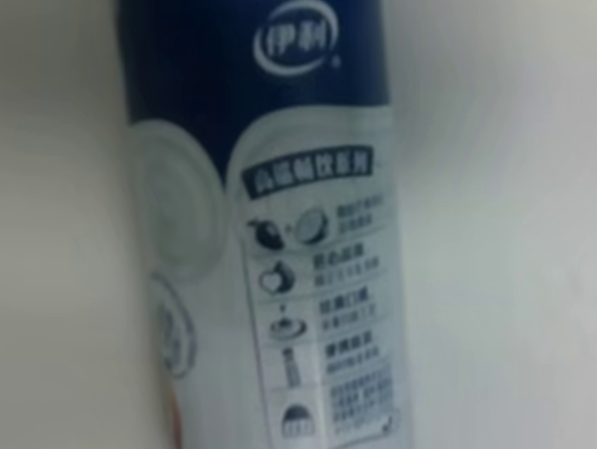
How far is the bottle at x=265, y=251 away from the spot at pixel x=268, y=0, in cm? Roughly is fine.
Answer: approx. 4 centimeters
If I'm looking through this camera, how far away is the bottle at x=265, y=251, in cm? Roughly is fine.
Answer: approx. 14 centimeters
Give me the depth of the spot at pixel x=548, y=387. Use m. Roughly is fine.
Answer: approx. 0.19 meters
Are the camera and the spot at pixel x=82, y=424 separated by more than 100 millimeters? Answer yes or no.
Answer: yes
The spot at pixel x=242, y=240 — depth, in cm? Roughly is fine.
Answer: approx. 14 centimeters
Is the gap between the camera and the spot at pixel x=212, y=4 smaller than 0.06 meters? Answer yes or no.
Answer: no
